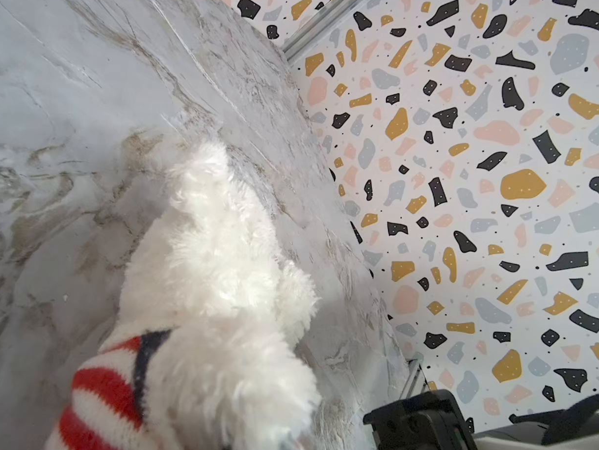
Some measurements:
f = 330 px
The estimated depth of the spot at pixel (375, 22) from the camera is 76.8cm.
The estimated depth of the spot at pixel (276, 159) from the camera is 52.1cm.
The estimated depth of the spot at pixel (455, 343) from the camera is 72.6cm.
The estimated depth of the spot at pixel (553, 182) from the camera is 67.1cm.
